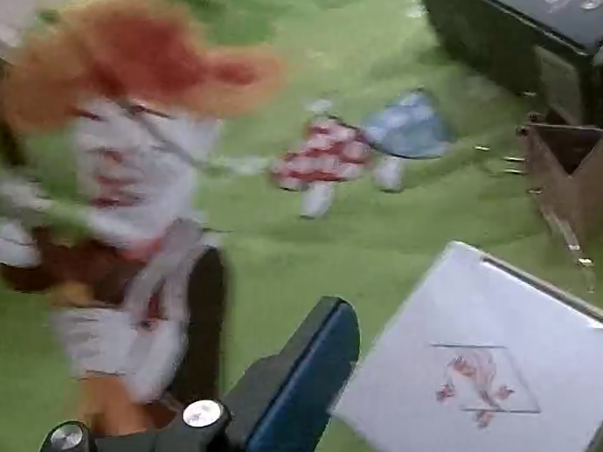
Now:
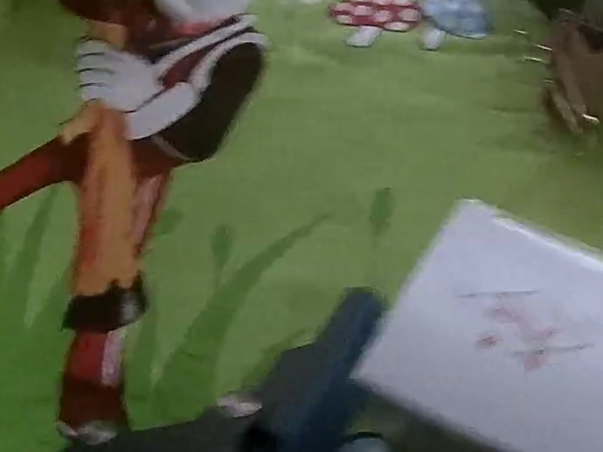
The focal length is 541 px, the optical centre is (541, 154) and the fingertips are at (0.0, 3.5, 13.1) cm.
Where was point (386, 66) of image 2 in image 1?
[353, 231]
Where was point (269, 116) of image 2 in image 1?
[255, 339]
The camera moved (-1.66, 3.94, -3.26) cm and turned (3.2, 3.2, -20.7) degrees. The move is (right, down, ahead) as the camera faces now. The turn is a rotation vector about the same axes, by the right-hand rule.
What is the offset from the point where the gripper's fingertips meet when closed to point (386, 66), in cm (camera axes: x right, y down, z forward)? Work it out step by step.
In image 1: (353, 231)
Lens distortion: small
Without the rotation = (353, 231) rotated by (-3.2, -3.2, 20.7) degrees = (297, 184)
Parallax in y = 184 − 66 = 118 px
Pixels from centre = 184 − 154 = 30 px
Depth = (focal length × move down − pixels from centre × move ahead) / parallax = (541 × 3.94 − 30 × (-3.26)) / 118 = (2131.54 − (-97.8)) / 118 = 2229.34 / 118 = 18.9 cm
Right of the camera ≈ -5.6 cm
Down from the camera ≈ -3.2 cm
Offset = (right, down, depth) − fingertips = (-5.6, -3.2, 18.9) − (0.0, 3.5, 13.1) = (-5.6, -6.7, 5.8) cm
Is that point where the fingertips would close? no
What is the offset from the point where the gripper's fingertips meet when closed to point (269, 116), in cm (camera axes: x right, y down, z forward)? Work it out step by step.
In image 1: (255, 339)
Lens distortion: too large to triangulate
Depth by eye ≈ 16.1 cm
Right of the camera ≈ -8.9 cm
Down from the camera ≈ -1.3 cm
Offset = (right, down, depth) − fingertips = (-8.9, -1.3, 16.1) − (0.0, 3.5, 13.1) = (-8.9, -4.8, 3.0) cm
Is that point where the fingertips would close? no
